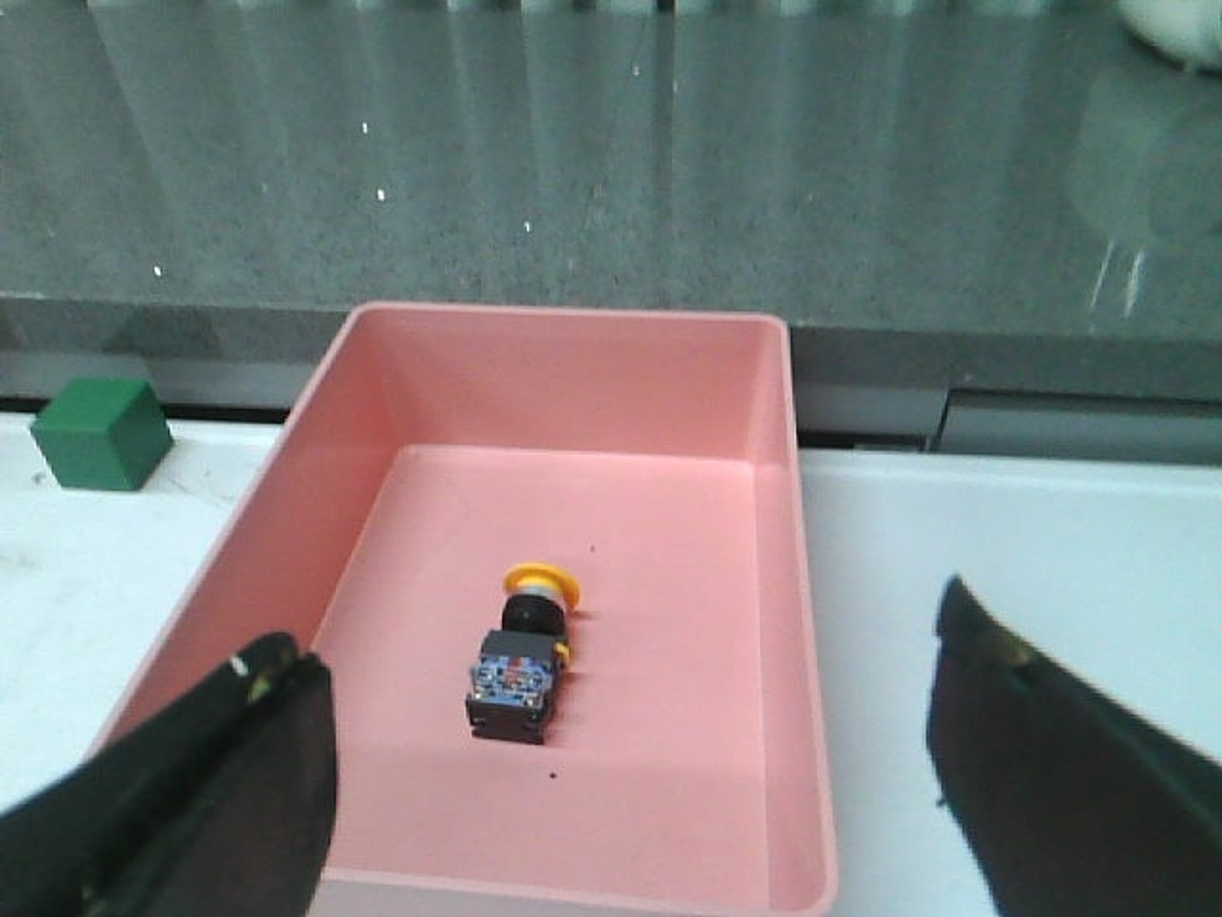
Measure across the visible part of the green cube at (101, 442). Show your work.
Physical size ≈ 6.4 cm
Edge pixels: (101, 379), (101, 488)
Apparent size = 488 − 379 = 109 px
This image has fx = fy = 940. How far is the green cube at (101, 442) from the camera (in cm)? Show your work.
Depth = focal length × physical size / apparent size = 940 × 6.4 / 109 = 55.2 cm
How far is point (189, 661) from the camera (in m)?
0.357
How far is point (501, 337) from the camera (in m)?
0.523
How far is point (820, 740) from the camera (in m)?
0.305
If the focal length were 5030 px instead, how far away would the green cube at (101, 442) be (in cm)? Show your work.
Depth = focal length × physical size / apparent size = 5030 × 6.4 / 109 = 295.3 cm
